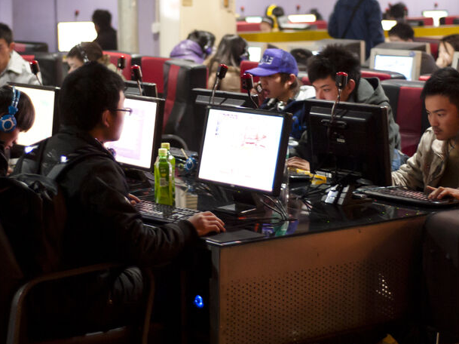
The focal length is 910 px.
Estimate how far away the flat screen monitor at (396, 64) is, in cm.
679.7
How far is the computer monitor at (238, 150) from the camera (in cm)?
305.3
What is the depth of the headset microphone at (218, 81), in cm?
343.9
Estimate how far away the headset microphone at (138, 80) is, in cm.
392.6
